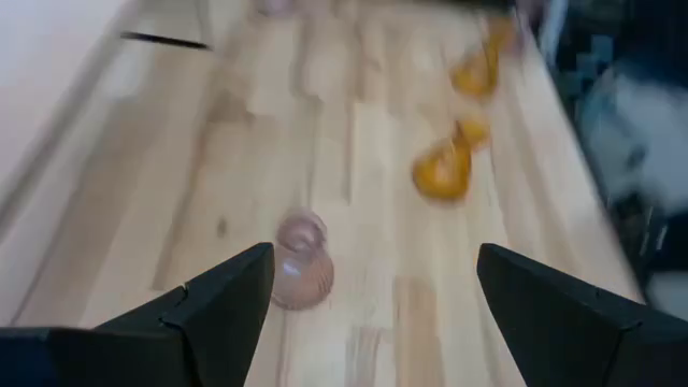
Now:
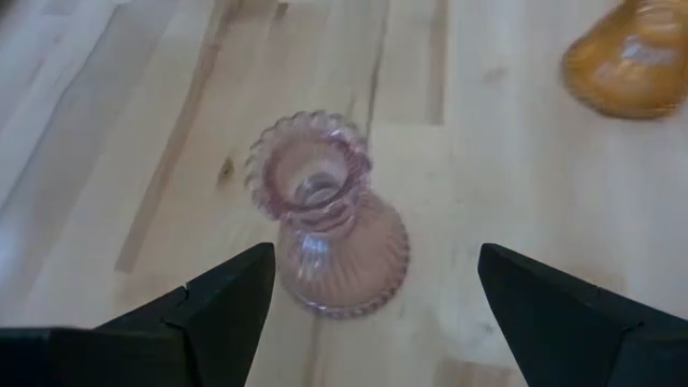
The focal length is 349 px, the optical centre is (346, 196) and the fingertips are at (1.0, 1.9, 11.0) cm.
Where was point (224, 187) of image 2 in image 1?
[222, 235]
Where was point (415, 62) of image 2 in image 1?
[335, 164]
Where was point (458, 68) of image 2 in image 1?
[359, 169]
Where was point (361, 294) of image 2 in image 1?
[311, 295]
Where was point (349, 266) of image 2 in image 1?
[306, 281]
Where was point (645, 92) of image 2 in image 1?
[452, 185]
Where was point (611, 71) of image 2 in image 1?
[436, 173]
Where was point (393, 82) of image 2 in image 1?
[323, 175]
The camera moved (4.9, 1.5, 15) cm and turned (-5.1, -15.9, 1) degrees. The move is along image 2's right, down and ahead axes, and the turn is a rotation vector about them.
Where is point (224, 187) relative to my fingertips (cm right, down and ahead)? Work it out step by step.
Match in image 1: (222, 235)
Lens distortion: small
Corrected for the turn = (222, 235) rotated by (5.1, 15.9, -1) degrees = (325, 204)
Disparity in x = 325 - 224 = 101 px
Pixels from centre = 325 - 346 = -21 px
Depth = (focal length × move right - pixels from centre × move ahead) / disparity = (349 × 4.9 - (-21) × 15) / 101 = (1710.1 - (-315)) / 101 = 2025.1 / 101 = 20.1 cm
Right of the camera = (x - centre x) × depth / focal length = (224 - 346) × 20.1 / 349 = -7.0 cm
Down from the camera = (y - centre y) × depth / focal length = (187 - 196) × 20.1 / 349 = -0.5 cm
From the fingertips = (right, down, depth) - fingertips = (-7.0, -0.5, 20.1) - (1.0, 1.9, 11.0) = (-8.0, -2.4, 9.1) cm
Between the fingers? no
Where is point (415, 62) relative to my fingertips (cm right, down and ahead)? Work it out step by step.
Match in image 1: (335, 164)
Lens distortion: small
Corrected for the turn = (335, 164) rotated by (5.1, 15.9, -1) degrees = (433, 130)
Disparity in y = 130 - 62 = 68 px
Pixels from centre = 130 - 196 = -66 px
Depth = (focal length × move down - pixels from centre × move ahead) / disparity = (349 × 1.5 - (-66) × 15) / 68 = (523.5 - (-990)) / 68 = 1513.5 / 68 = 22.3 cm
Right of the camera = (x - centre x) × depth / focal length = (415 - 346) × 22.3 / 349 = 4.4 cm
Down from the camera = (y - centre y) × depth / focal length = (62 - 196) × 22.3 / 349 = -8.6 cm
From the fingertips = (right, down, depth) - fingertips = (4.4, -8.6, 22.3) - (1.0, 1.9, 11.0) = (3.4, -10.5, 11.3) cm
Between the fingers? no
